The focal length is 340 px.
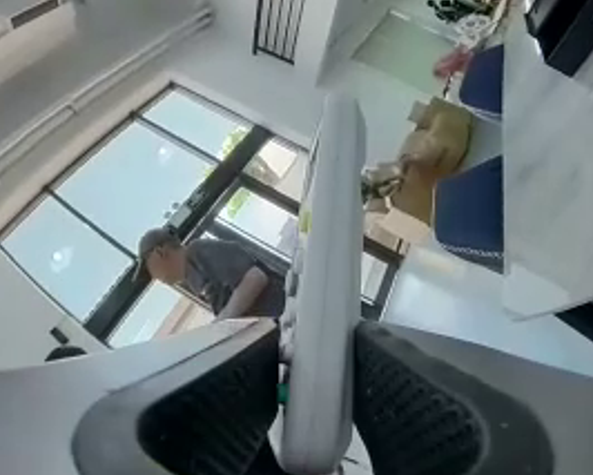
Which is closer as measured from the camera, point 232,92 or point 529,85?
point 529,85

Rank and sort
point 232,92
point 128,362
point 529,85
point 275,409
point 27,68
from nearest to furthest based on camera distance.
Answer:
point 128,362 < point 275,409 < point 529,85 < point 27,68 < point 232,92

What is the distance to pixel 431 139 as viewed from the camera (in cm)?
355.8

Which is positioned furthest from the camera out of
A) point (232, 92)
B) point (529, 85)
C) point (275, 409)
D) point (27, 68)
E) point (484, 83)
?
point (232, 92)

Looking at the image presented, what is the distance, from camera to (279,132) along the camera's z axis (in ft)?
15.03

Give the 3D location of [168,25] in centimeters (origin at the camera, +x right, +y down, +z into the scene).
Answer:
(-215.3, -333.3, 458.6)

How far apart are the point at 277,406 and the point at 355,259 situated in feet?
0.18

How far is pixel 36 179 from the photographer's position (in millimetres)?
3583

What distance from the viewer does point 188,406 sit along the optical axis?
7.5cm

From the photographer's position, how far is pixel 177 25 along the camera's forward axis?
14.626 feet

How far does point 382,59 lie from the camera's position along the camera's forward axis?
16.640ft

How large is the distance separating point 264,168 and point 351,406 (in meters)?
4.48

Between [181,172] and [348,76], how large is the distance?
119.31 inches

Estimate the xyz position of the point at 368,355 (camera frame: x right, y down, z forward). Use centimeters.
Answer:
(2.1, 3.5, 9.8)

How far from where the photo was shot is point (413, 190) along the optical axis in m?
3.65

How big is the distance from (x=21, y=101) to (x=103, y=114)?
110.1 centimetres

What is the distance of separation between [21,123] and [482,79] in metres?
4.96

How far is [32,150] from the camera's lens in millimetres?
3594

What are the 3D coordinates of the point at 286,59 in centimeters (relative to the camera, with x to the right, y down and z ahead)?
(-18.6, -286.1, 493.0)

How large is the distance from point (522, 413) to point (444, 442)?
0.02 meters

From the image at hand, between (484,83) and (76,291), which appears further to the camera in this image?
(76,291)

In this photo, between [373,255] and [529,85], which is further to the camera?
[373,255]

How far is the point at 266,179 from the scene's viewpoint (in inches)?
172.73
